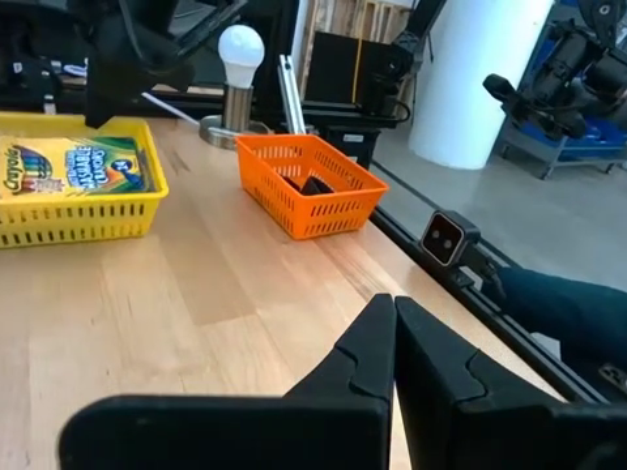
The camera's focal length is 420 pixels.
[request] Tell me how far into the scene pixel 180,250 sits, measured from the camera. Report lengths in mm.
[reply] Maybe 413 millimeters.
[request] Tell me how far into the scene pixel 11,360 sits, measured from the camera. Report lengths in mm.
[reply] Maybe 276 millimeters.
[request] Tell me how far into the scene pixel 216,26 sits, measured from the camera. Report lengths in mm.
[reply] Maybe 343 millimeters.
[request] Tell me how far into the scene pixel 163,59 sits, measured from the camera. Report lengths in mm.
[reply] Maybe 331 millimeters.
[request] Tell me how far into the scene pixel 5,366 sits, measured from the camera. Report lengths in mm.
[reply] Maybe 272 millimeters.
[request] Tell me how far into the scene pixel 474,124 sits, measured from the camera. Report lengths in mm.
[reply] Maybe 2421 millimeters.
